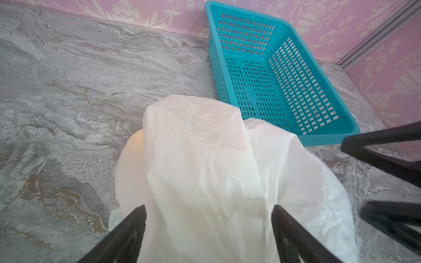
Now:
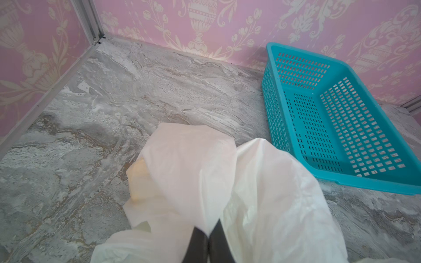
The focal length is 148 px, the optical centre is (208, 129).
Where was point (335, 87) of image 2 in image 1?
[281, 49]
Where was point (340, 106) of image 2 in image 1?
[286, 68]
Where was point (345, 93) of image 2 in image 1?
[289, 54]
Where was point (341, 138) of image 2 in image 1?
[288, 100]
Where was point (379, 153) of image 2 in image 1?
[319, 109]
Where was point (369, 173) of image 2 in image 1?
[312, 129]
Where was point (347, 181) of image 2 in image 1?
hidden
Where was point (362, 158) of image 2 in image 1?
[306, 116]
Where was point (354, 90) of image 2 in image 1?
[296, 50]
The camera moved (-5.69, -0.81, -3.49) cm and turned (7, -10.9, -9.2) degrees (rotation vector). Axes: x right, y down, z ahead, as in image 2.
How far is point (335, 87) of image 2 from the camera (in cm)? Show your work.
Match in image 1: (281, 49)
Lens distortion: small, but non-square pixels can throw off triangulation
Depth: about 43.9 cm
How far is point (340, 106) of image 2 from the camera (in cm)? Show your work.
Match in image 1: (286, 68)
Lens distortion: small, but non-square pixels can throw off triangulation
Depth: about 41.5 cm
